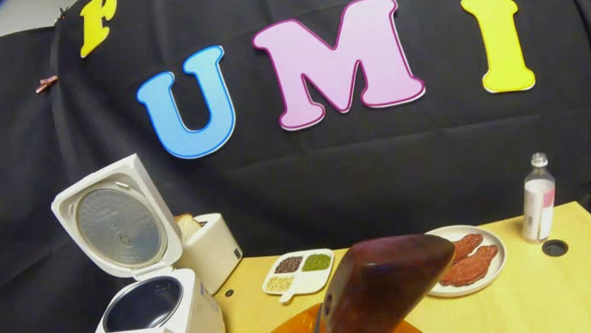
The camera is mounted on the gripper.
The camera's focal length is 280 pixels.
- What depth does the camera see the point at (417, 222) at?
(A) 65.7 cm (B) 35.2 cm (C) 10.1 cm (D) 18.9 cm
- A
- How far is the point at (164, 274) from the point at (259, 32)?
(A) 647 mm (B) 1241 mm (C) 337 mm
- A
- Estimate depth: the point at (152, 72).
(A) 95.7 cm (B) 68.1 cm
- B
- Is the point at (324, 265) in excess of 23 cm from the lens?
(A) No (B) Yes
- B
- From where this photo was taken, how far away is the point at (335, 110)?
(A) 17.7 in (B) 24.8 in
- B
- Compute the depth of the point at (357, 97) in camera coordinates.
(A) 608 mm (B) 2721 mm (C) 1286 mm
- A
